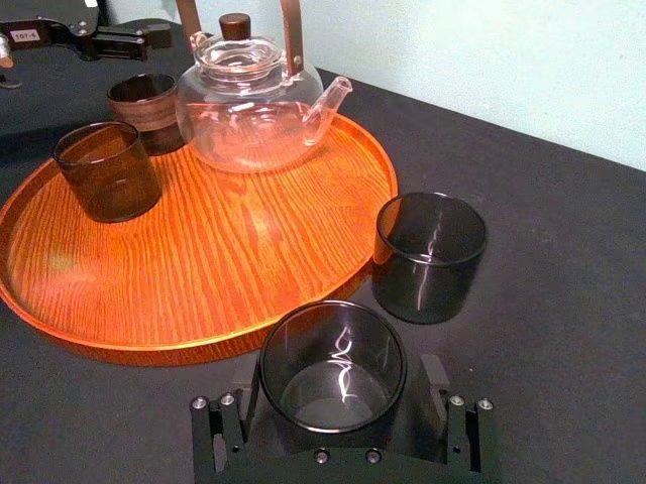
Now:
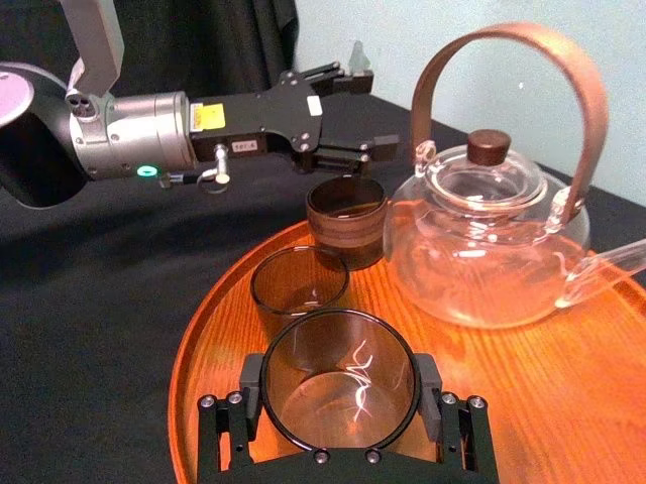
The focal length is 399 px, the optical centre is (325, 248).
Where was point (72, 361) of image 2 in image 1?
out of view
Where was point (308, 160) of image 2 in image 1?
[90, 46]
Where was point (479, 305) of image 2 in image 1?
[251, 151]
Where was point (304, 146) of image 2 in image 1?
[82, 31]
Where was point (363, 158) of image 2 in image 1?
[140, 41]
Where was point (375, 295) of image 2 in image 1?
[180, 167]
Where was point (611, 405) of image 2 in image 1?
[341, 201]
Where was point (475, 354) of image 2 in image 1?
[255, 190]
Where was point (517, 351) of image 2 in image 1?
[285, 183]
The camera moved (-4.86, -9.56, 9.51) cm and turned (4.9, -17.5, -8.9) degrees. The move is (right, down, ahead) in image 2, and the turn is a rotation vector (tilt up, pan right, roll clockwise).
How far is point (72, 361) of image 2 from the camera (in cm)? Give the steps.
Same point in image 1: out of view, so can't triangulate
Depth ~ 30.9 cm
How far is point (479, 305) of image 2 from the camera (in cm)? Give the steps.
Same point in image 1: (251, 151)
Lens distortion: small
Corrected for the turn = (251, 151) rotated by (-4.9, 17.5, 8.9) degrees = (387, 186)
Disparity in y = 186 - 305 = -119 px
Pixels from centre = 186 - 248 = -62 px
Depth = (focal length * move down - pixels from centre * move ahead) / disparity = (399 * (-9.56) - (-62) * 9.51) / (-119) = (-3814.44 - (-589.62)) / (-119) = -3224.82 / (-119) = 27.1 cm
